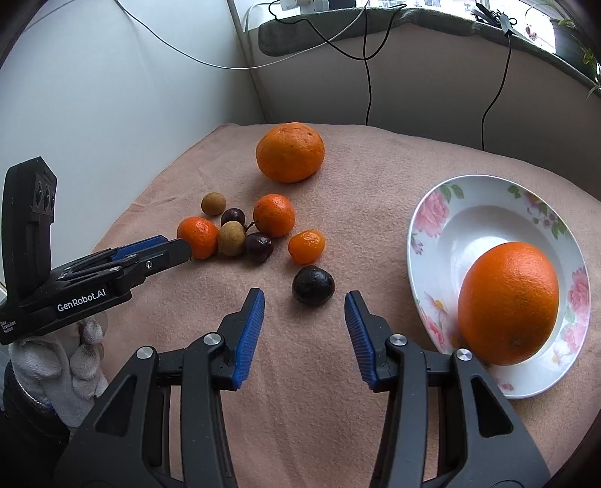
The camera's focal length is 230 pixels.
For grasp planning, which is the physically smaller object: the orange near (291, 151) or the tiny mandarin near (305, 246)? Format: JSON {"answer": "tiny mandarin"}
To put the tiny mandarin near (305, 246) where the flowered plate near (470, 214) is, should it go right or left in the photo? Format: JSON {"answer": "right"}
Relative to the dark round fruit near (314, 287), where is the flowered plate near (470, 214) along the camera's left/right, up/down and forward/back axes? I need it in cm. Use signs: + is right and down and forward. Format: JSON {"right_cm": 13.0, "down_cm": -5.0, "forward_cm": 1.1}
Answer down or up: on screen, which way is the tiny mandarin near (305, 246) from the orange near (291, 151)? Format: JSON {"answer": "down"}
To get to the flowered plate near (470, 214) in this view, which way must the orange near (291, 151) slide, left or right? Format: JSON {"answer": "right"}
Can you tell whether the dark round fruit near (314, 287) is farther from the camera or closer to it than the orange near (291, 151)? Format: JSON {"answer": "closer"}
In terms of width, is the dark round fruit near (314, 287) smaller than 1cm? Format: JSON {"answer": false}
